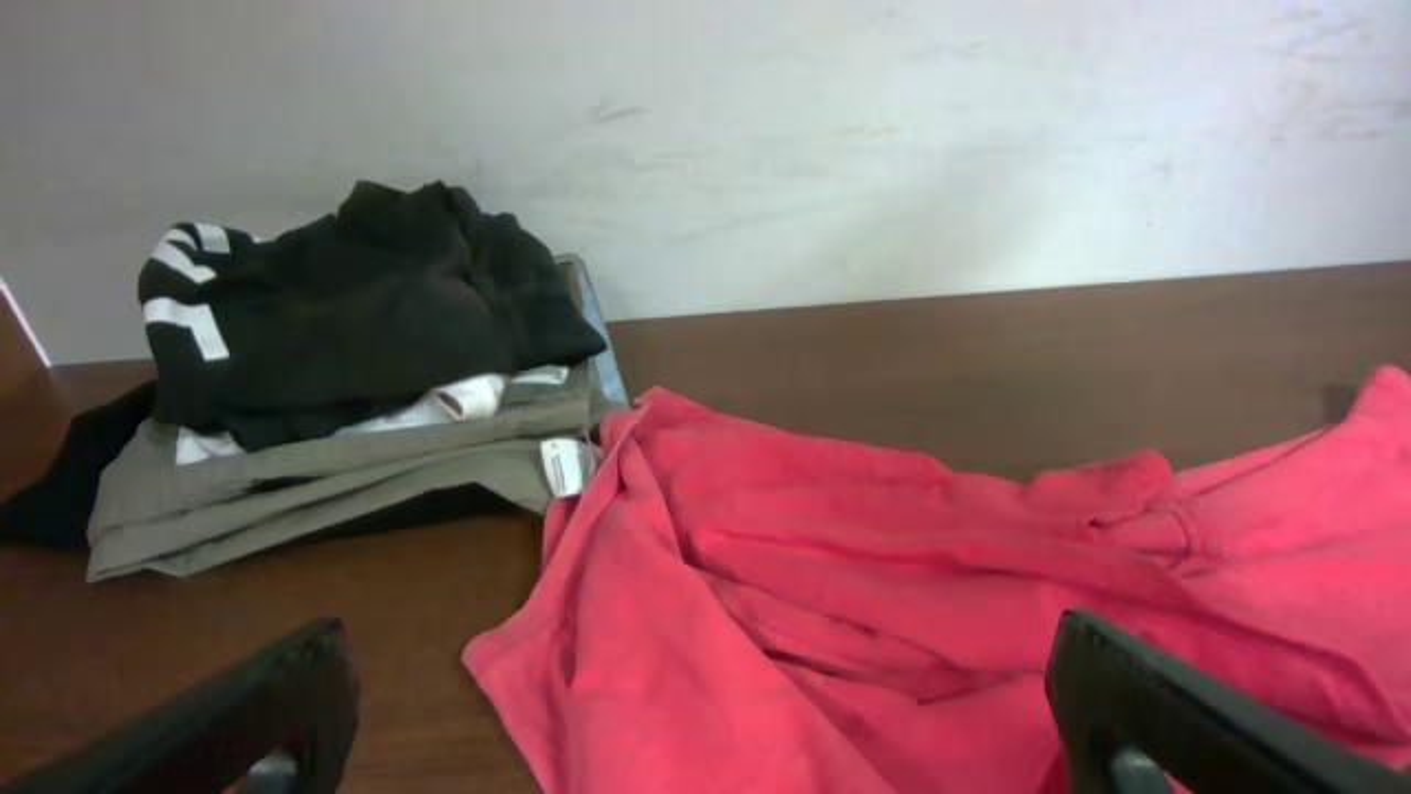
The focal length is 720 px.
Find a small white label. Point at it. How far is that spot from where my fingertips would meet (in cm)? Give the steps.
Where the fingertips would meet: at (701, 652), depth ≈ 9.5 cm
Small white label: at (569, 462), depth ≈ 37.5 cm
Forward = object depth − fingertip depth = 37.5 − 9.5 = 28.0 cm
Right of the fingertips ≈ -7.2 cm
Down from the fingertips ≈ -0.1 cm
Straight-line distance = √(forward² + right² + down²) = √(28.0² + (-7.2)² + (-0.1)²) = 28.9 cm
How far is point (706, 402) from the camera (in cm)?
49.7
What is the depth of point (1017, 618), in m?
0.280
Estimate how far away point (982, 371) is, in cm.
51.1
